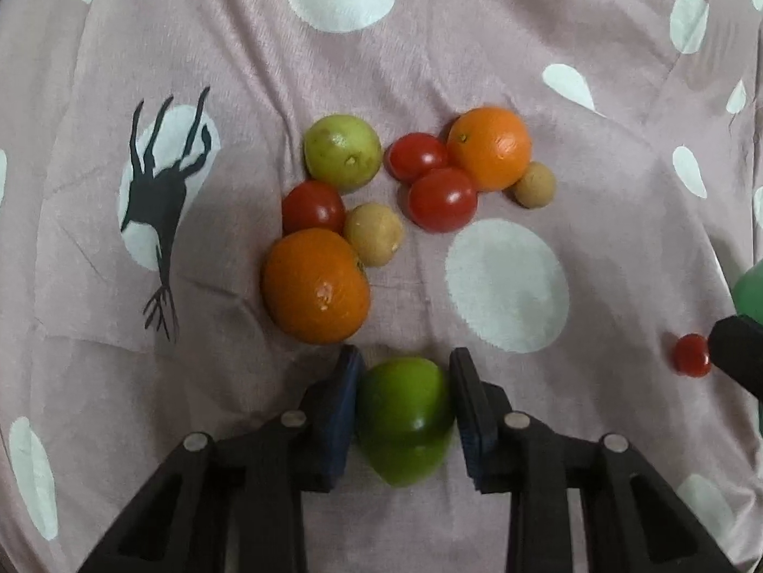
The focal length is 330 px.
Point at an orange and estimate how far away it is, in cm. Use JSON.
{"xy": [313, 280], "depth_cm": 10.0}
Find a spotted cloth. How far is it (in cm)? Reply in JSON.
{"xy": [644, 53], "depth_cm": 19.2}
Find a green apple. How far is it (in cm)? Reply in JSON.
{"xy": [403, 397], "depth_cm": 9.7}
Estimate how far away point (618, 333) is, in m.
0.155
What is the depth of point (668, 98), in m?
0.230
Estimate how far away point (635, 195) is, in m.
0.192
